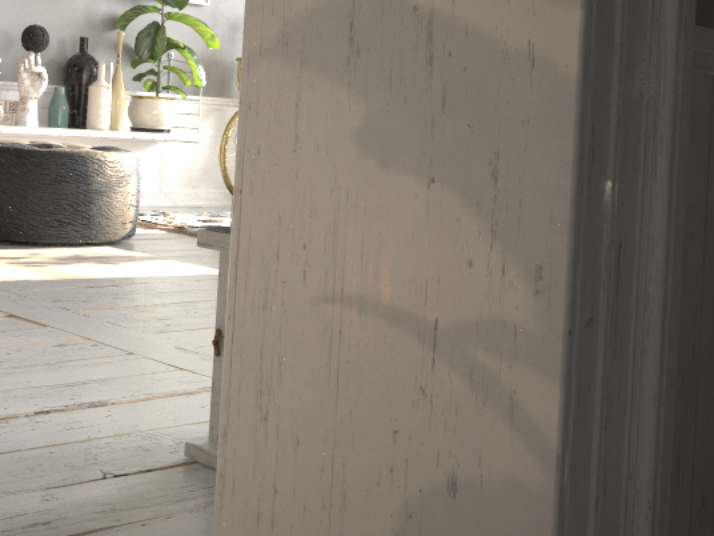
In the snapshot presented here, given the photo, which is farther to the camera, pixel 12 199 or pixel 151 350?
pixel 12 199

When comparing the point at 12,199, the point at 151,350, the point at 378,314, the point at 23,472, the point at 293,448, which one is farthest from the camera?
the point at 12,199

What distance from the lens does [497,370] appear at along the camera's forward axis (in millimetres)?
1049

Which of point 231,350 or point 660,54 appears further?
point 231,350

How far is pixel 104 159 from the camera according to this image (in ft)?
13.4

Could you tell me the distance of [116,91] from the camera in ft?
18.5

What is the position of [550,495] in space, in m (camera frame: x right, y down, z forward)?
(0.16, 0.18, 1.02)

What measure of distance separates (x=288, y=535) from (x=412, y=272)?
0.32 m

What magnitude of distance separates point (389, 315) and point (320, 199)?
0.46 feet

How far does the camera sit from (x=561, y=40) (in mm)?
986

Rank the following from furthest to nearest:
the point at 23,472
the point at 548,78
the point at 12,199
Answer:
1. the point at 12,199
2. the point at 23,472
3. the point at 548,78

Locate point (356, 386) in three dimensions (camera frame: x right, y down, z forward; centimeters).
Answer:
(0, 11, 116)

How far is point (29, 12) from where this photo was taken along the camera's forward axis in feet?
18.0

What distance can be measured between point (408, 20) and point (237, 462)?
0.51 metres

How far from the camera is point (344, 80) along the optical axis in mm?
1154

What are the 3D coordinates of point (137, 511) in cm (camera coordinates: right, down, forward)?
(-27, 29, 146)

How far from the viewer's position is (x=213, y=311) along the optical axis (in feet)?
9.73

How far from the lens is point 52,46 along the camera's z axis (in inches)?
220

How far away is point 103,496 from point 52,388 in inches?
22.4

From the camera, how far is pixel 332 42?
1.16m

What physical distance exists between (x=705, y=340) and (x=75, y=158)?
3090 mm

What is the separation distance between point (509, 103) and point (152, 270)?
2734 mm

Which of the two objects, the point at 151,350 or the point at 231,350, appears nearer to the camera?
the point at 231,350
